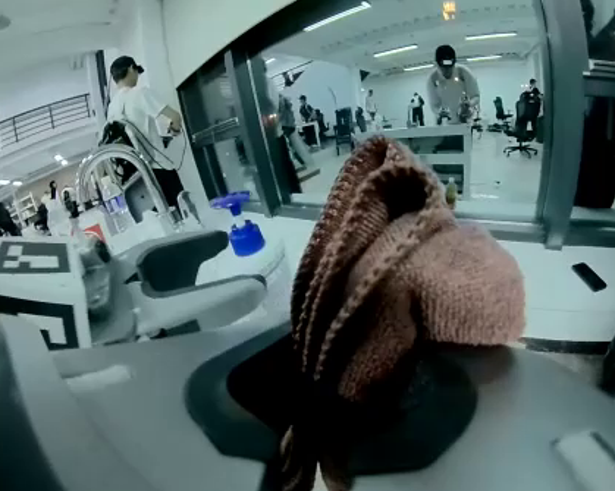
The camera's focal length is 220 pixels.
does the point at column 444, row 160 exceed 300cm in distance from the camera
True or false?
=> false
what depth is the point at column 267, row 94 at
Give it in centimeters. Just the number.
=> 133.6
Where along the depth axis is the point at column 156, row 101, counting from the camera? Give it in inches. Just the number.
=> 46.2
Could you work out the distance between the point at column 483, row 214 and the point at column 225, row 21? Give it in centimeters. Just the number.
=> 189.2
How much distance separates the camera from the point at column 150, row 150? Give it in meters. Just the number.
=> 1.231
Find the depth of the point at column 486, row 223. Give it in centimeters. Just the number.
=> 83.2
